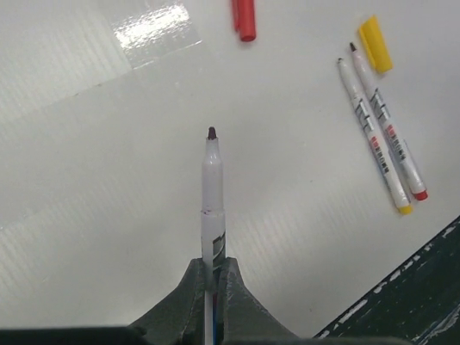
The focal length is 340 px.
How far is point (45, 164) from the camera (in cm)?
17.9
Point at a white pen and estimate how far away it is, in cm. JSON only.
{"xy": [395, 141], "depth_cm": 26.0}
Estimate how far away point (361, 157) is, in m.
0.253
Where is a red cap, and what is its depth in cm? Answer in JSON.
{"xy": [244, 17], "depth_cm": 21.0}
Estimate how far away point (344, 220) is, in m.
0.248
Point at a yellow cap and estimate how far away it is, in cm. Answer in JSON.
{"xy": [370, 33], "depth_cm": 24.8}
